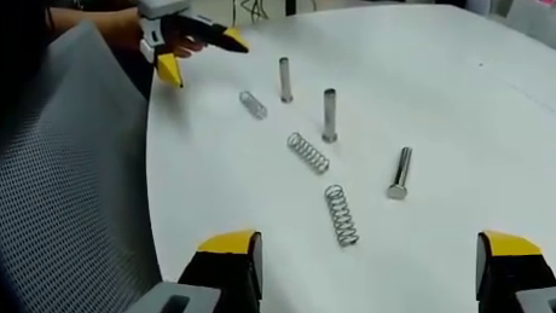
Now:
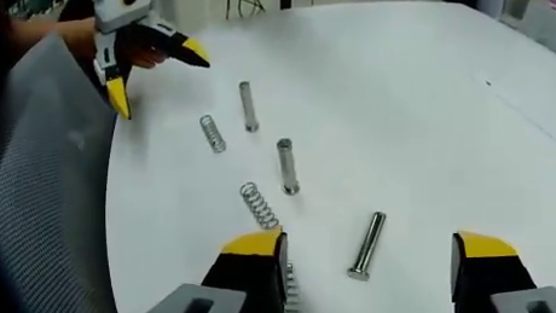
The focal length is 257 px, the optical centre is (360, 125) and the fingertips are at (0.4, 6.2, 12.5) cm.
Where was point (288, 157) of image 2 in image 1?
[331, 107]
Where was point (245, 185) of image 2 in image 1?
[291, 136]
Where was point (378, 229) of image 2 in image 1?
[408, 157]
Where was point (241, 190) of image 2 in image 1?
[287, 141]
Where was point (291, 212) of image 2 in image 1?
[333, 154]
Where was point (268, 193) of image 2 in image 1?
[313, 141]
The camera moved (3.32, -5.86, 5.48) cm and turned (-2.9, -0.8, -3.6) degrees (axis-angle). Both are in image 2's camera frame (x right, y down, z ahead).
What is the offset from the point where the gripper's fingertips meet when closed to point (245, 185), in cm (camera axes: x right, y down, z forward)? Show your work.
In image 1: (291, 136)
Lens distortion: too large to triangulate
Estimated depth ~ 21.5 cm
Right of the camera ~ -10.5 cm
Down from the camera ~ 5.5 cm
From the fingertips = (right, down, depth) - fingertips = (-10.5, 5.5, 21.5) - (0.4, 6.2, 12.5) = (-10.9, -0.7, 9.0) cm
Between the fingers? no
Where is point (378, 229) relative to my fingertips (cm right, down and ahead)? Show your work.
In image 1: (408, 157)
Lens distortion: small
Without the rotation = (408, 157) rotated by (2.9, 0.8, 3.6) degrees = (410, 147)
Disparity in y = 147 - 229 = -82 px
Pixels from centre = 147 - 125 = 22 px
Depth = (focal length * move down - pixels from centre * move ahead) / disparity = (257 * (-5.86) - 22 * 5.48) / (-82) = (-1506.02 - 120.56) / (-82) = -1626.58 / (-82) = 19.8 cm
Right of the camera ~ 1.5 cm
Down from the camera ~ 8.6 cm
From the fingertips = (right, down, depth) - fingertips = (1.5, 8.6, 19.8) - (0.4, 6.2, 12.5) = (1.1, 2.4, 7.3) cm
Between the fingers? no
